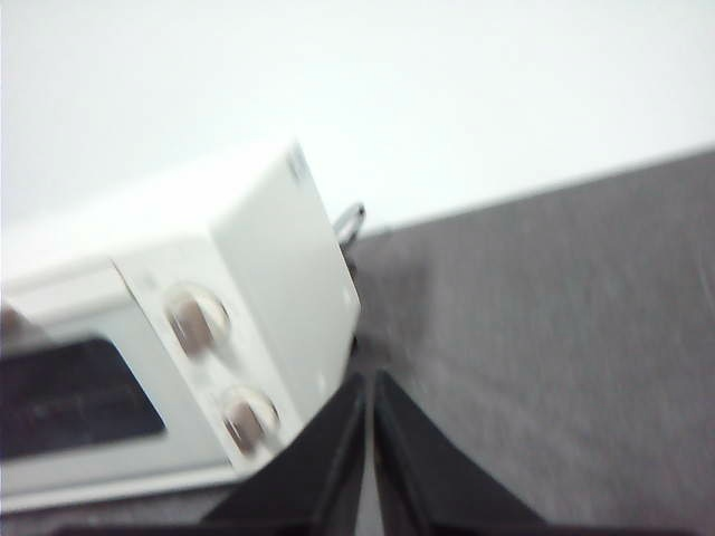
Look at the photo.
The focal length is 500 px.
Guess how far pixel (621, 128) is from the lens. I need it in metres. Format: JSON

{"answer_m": 0.64}

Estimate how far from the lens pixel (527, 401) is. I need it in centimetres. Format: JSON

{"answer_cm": 36}

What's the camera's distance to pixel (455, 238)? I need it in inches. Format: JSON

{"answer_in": 26}

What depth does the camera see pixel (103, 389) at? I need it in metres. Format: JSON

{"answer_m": 0.34}

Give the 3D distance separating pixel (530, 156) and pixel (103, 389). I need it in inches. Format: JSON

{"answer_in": 22}

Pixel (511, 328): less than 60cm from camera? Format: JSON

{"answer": true}

